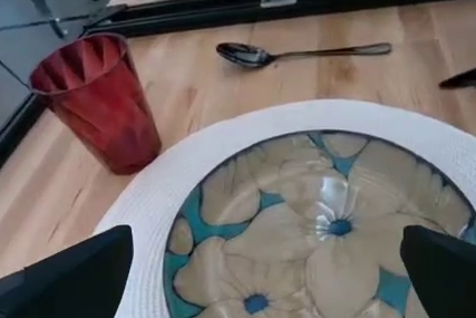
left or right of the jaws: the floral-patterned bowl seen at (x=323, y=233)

right

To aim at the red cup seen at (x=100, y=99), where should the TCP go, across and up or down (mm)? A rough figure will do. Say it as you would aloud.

one hundred twenty-seven millimetres to the left; fifteen millimetres up

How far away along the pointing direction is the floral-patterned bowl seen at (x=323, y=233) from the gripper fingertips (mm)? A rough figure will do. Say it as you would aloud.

one hundred fifty millimetres

